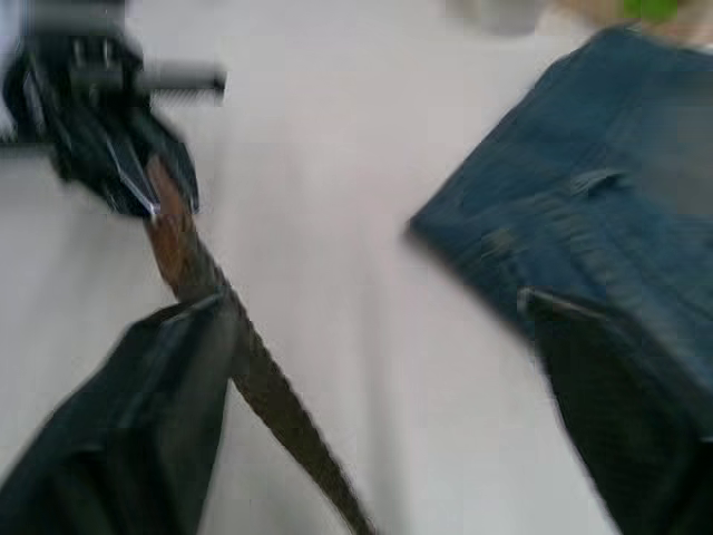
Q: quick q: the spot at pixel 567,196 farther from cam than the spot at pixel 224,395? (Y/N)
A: Y
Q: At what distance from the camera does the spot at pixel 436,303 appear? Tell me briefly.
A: I'd say 244 mm.
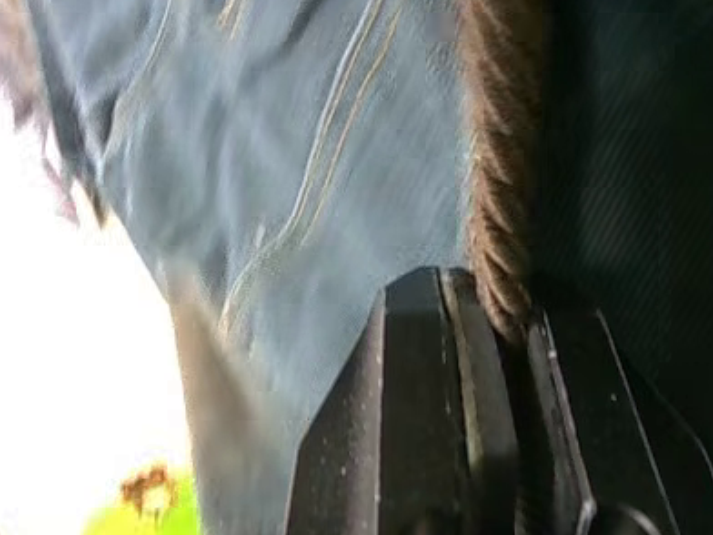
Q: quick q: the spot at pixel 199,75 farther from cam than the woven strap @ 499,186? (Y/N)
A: Y
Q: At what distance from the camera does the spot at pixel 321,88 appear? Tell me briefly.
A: I'd say 160 mm.
